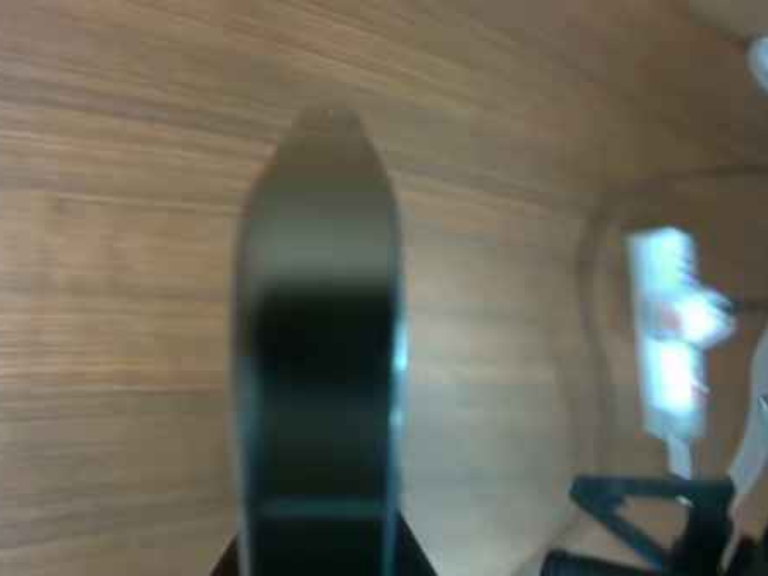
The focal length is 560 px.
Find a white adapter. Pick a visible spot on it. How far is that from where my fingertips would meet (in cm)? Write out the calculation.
Where the fingertips would meet: pixel (327, 506), depth: about 9.5 cm
White adapter: pixel (681, 311), depth: about 49.8 cm
Forward = object depth - fingertip depth = 49.8 - 9.5 = 40.3 cm
Right of the fingertips: about 31.5 cm
Down from the fingertips: about -3.3 cm
Straight-line distance = sqrt(forward^2 + right^2 + down^2) = sqrt(40.3^2 + 31.5^2 + (-3.3)^2) = 51.3 cm
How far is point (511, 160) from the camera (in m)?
0.45
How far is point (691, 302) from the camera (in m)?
0.49
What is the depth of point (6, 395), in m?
0.28
